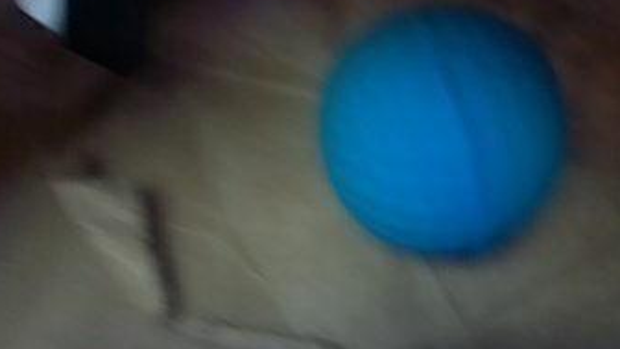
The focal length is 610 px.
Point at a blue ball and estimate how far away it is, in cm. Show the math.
Pixel: (443, 104)
Opposite edges: (443, 6), (443, 253)
Size in the image = 253 - 6 = 247 px
Actual size: about 3.7 cm
Distance from the camera = focal length * actual size / size in the image = 610 * 3.7 / 247 = 9.1 cm
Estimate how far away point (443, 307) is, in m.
0.11
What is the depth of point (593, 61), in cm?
11.3
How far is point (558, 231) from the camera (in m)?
0.11
